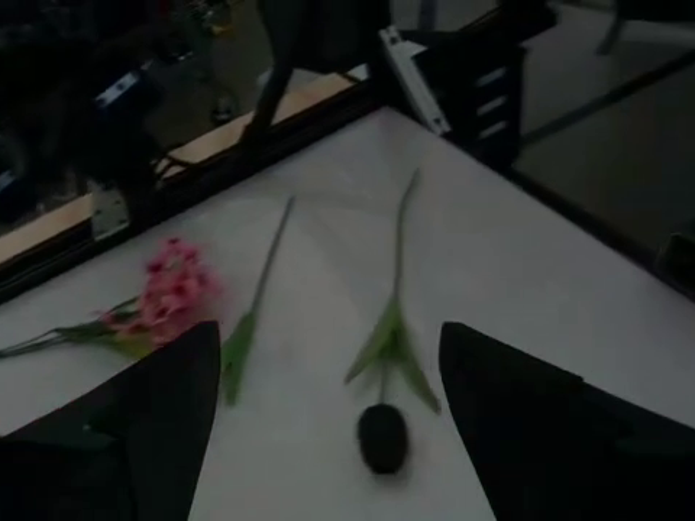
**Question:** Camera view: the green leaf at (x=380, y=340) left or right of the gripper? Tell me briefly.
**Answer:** The green leaf at (x=380, y=340)? right.

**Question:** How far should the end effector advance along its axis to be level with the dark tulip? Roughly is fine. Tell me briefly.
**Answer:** Close to 170 millimetres.

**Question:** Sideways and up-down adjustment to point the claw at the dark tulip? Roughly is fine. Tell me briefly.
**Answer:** Move 51 millimetres right and 160 millimetres down.

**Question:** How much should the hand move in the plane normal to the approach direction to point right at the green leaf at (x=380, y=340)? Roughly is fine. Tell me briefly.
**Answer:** The gripper should go 60 millimetres right and 138 millimetres down.

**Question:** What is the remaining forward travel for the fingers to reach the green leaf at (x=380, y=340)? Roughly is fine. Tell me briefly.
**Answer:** 250 millimetres or so.

